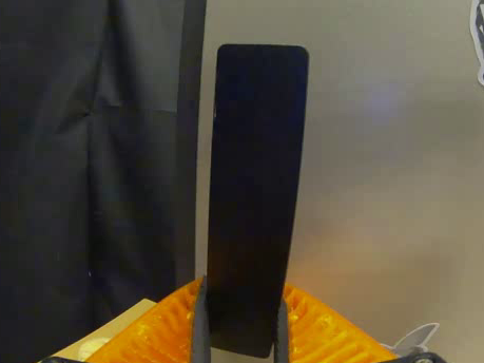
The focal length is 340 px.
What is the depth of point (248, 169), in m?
0.117
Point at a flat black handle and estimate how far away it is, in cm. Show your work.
Pixel: (253, 190)
Edges: (210, 198), (295, 203)
Span in the image = √((295 - 210)² + (203 - 198)²) = 85 px
True span ≈ 3.1 cm
Depth = focal length · true span / span in the image = 340 · 3.1 / 85 = 12.4 cm
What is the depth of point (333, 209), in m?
0.144
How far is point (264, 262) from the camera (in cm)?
12.0
